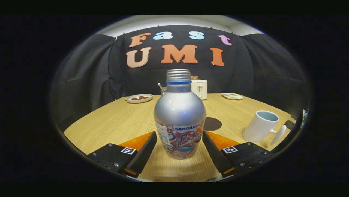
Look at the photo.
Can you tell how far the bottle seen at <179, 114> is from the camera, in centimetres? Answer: 8.9 cm
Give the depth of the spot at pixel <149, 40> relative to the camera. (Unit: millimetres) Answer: 628 mm
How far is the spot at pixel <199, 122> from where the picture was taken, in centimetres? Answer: 9.7 cm
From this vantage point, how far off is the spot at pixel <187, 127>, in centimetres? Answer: 9.2 cm
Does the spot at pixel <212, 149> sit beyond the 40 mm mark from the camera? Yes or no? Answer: yes
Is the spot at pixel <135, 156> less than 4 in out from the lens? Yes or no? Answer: yes
